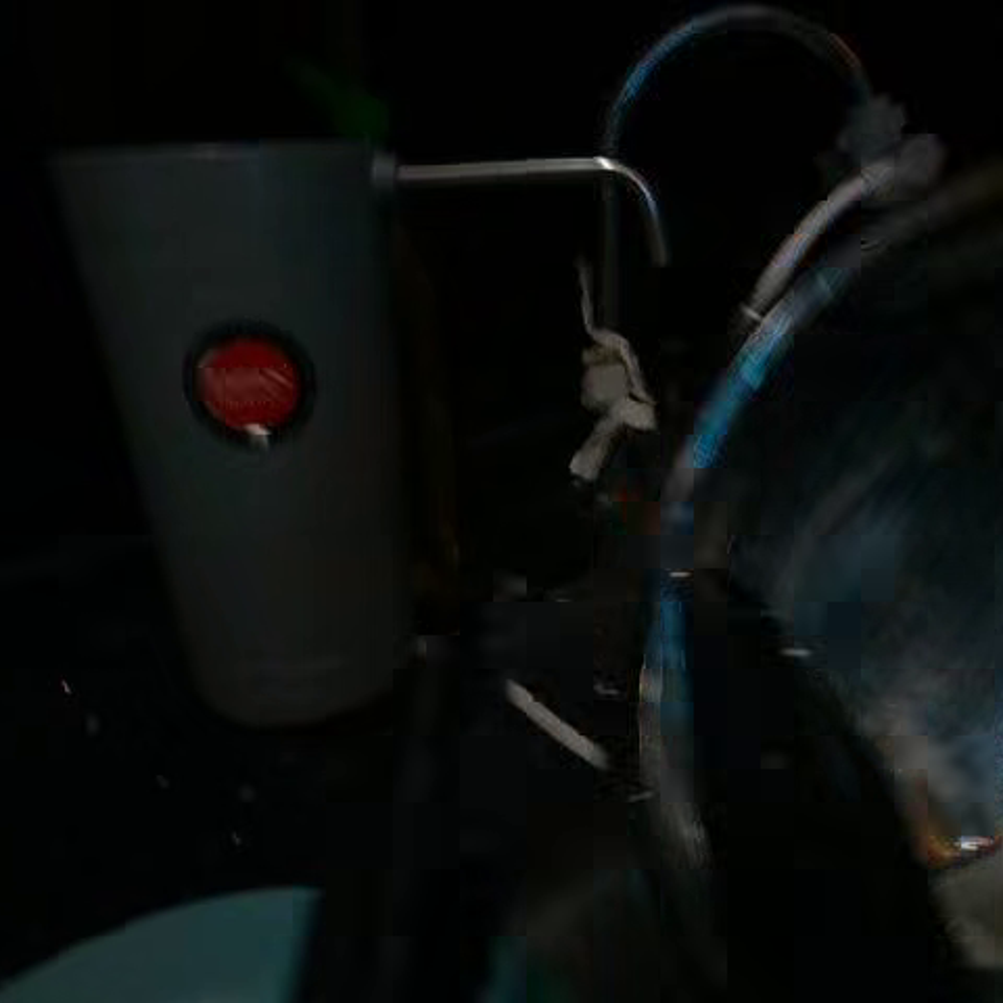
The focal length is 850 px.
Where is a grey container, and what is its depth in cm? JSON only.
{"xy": [199, 241], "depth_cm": 30.3}
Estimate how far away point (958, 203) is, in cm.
14.4
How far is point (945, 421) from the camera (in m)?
0.168
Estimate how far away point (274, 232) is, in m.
0.309
